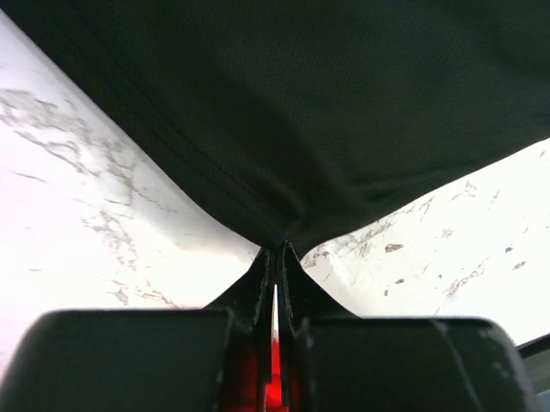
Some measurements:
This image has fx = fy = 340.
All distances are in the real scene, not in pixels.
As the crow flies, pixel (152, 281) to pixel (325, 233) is 8.8 cm.
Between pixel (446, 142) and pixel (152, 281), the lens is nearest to pixel (446, 142).
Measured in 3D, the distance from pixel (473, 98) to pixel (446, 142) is 2.0 cm.
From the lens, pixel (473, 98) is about 13.3 cm away.
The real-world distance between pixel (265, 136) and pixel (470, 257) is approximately 15.5 cm.
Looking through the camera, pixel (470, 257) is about 20.5 cm away.
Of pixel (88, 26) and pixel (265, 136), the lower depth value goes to pixel (88, 26).
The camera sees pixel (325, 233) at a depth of 16.2 cm.
